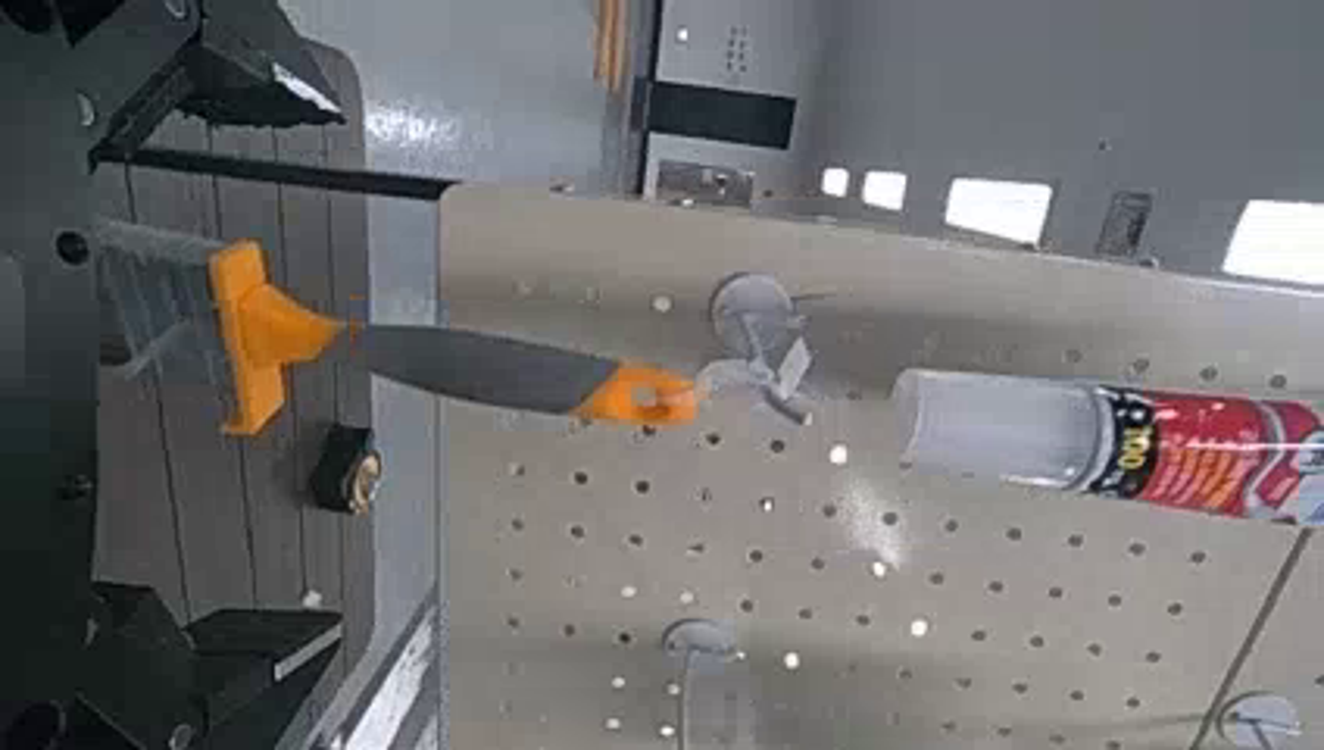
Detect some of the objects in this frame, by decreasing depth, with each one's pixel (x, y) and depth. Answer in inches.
- beige pegboard: [869, 601], 13.0 in
- orange and gray brush: [170, 298], 7.8 in
- red spray can: [1235, 457], 7.6 in

